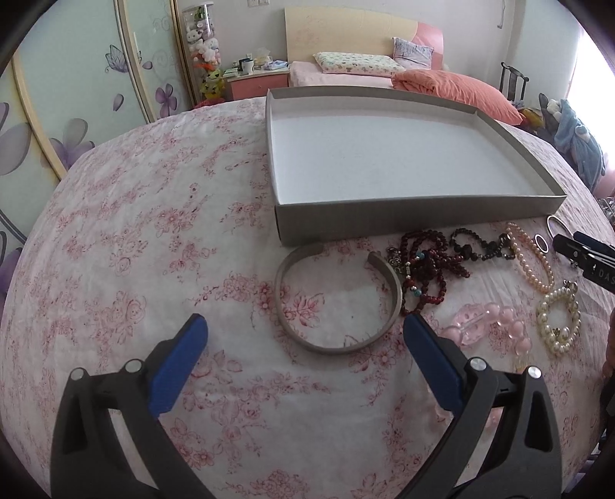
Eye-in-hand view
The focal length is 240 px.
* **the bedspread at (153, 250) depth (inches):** 5.7
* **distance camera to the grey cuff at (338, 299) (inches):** 4.9
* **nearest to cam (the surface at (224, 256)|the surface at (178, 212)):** surface at (224, 256)
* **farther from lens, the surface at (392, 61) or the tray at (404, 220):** surface at (392, 61)
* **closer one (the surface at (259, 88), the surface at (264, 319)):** surface at (264, 319)
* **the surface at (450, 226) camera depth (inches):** 5.9
